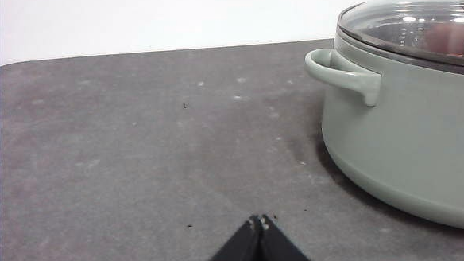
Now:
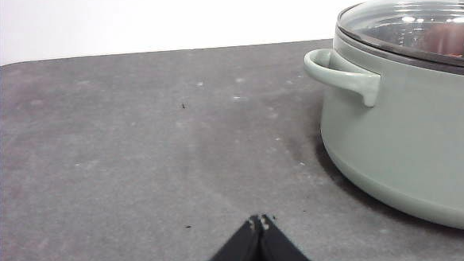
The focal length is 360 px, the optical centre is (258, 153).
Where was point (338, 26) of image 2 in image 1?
[339, 26]
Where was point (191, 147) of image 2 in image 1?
[192, 147]
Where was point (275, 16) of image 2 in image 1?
[275, 16]
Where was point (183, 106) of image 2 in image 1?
[184, 105]
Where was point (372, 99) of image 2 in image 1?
[373, 99]
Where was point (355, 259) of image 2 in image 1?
[356, 259]
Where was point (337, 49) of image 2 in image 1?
[338, 49]
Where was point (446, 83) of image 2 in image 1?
[447, 83]
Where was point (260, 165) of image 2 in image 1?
[261, 164]
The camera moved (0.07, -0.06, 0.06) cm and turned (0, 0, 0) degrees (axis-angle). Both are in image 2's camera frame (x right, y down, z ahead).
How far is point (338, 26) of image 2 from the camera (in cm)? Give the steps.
Same point in image 1: (339, 26)
Lens distortion: small
Without the rotation = (339, 26) rotated by (0, 0, 0) degrees = (339, 26)
Disparity in x = 339 - 338 = 1 px, too small to triangulate
Estimated depth ~ 30.3 cm
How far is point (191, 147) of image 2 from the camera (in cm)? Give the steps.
Same point in image 1: (192, 147)
Lens distortion: small
Without the rotation = (192, 147) rotated by (0, 0, 0) degrees = (192, 147)
Disparity in x = 192 - 191 = 1 px, too small to triangulate
Estimated depth ~ 40.9 cm
